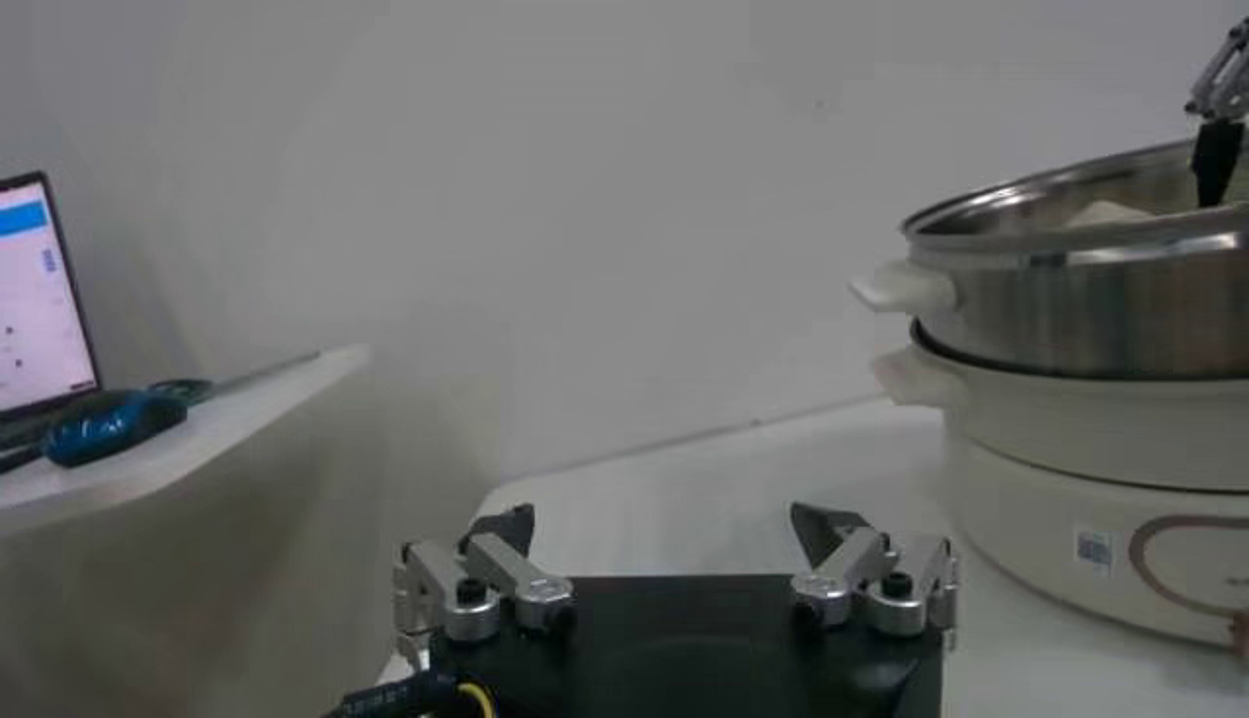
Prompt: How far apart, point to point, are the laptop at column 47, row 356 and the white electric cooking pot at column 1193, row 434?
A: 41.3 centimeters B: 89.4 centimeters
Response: B

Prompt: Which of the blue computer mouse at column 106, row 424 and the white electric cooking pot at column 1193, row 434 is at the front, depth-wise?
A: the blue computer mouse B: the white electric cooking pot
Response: B

